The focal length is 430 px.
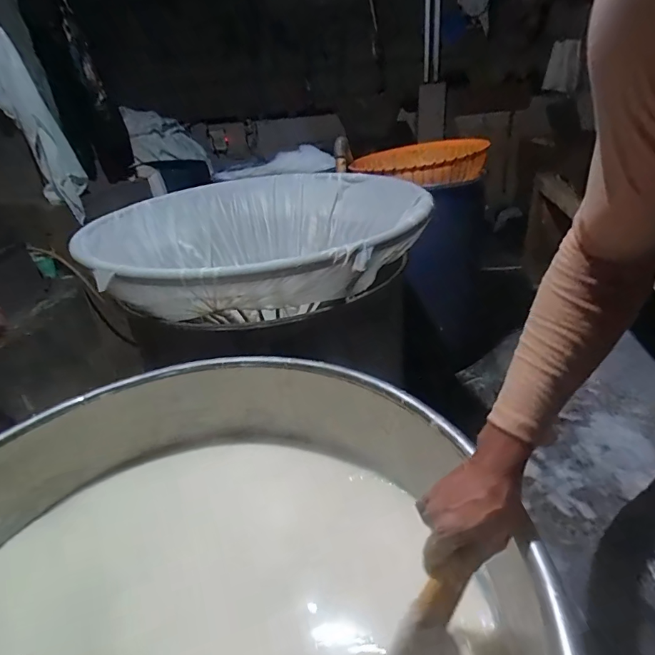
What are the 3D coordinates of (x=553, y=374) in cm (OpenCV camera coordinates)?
(21.9, 4.6, 42.0)

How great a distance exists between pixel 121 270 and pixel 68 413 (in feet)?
0.876

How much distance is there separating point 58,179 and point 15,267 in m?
0.437

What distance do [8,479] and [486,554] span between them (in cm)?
69.9

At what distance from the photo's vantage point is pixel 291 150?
2033 millimetres

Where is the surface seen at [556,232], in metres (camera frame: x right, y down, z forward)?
(1.325, -0.550, 2.506)

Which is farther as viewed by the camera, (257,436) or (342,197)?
(342,197)

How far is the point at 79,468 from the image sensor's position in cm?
75.3

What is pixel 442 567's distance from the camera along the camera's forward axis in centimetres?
43.7

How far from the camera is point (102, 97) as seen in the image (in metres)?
2.006

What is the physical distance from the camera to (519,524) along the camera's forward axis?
423 millimetres

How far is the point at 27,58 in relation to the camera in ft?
5.460

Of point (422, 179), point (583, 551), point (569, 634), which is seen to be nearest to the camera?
point (569, 634)

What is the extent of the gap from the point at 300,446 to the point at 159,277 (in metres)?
0.405

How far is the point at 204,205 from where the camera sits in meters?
1.412

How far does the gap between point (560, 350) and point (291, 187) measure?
122.9 centimetres

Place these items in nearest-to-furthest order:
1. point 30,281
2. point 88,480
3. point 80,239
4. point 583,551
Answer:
point 88,480 → point 80,239 → point 583,551 → point 30,281

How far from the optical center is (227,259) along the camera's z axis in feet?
4.727

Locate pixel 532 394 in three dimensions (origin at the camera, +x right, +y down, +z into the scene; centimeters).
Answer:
(19.9, 6.5, 42.1)

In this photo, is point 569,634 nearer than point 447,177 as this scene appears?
Yes

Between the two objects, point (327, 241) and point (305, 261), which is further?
point (327, 241)

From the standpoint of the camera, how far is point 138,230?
1229 millimetres

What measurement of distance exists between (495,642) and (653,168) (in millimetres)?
529
